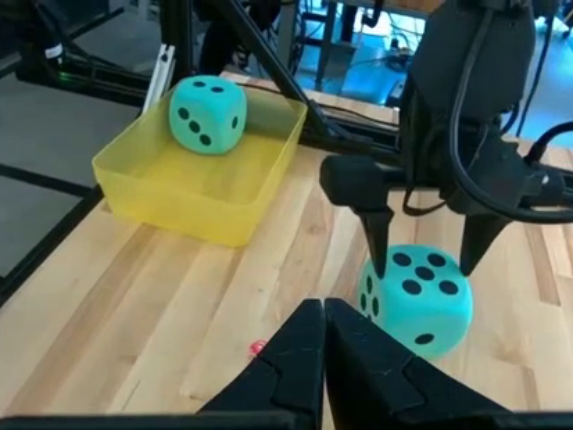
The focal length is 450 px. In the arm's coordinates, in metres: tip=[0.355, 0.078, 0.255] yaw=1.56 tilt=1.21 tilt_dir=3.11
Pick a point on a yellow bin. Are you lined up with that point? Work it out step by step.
Yellow bin: pixel (157, 199)
Where the gripper would land if lowered vertically: below the image
Error right in the image ≈ -0.137 m
Error up in the image ≈ 0.323 m
Image right, in the arm's axes = (cos(yaw), sin(yaw)) = (cos(1.56), sin(1.56)) = (0.011, 1.000)
Image up, in the arm's axes = (-sin(yaw), cos(yaw)) = (-1.000, 0.011)
Move = error right × image right + error up × image up = -0.137 × (0.011, 1.000) + 0.323 × (-1.000, 0.011) = (-0.325, -0.133) m
New position = tip + move = (0.355, 0.078) + (-0.325, -0.133) = (0.030, -0.055) m
Distance to move = √((-0.325)² + (-0.133)²) = 0.351 m
Lined up (within 0.02 m)? 0.351 ≥ 0.02, so no
